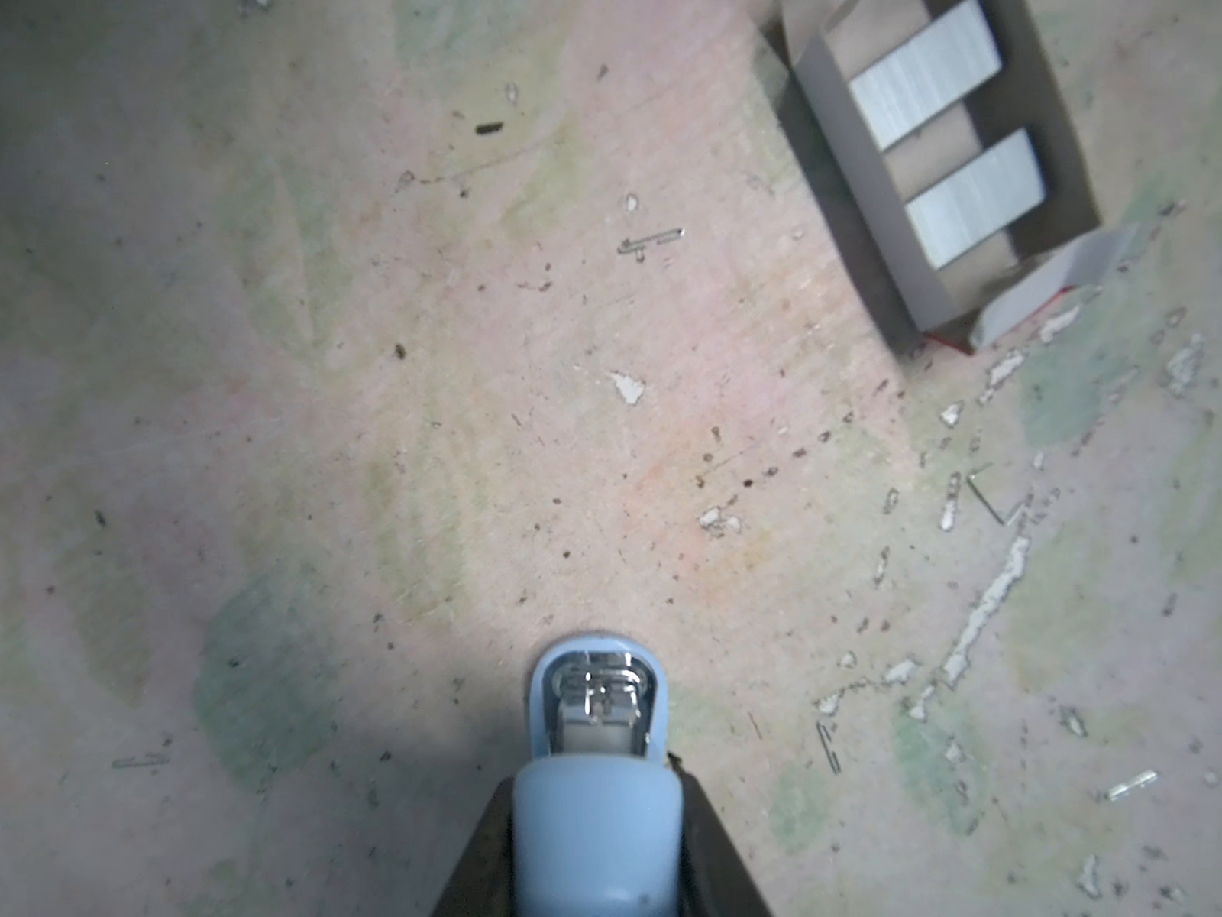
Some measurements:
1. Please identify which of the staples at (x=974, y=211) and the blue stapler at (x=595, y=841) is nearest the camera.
The nearer one is the blue stapler.
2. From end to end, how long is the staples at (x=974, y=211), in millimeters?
About 24 mm, I think.
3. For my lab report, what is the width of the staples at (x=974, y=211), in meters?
Maybe 0.013 m.
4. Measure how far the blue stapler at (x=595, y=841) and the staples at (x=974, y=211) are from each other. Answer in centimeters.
My estimate is 11.4 cm.
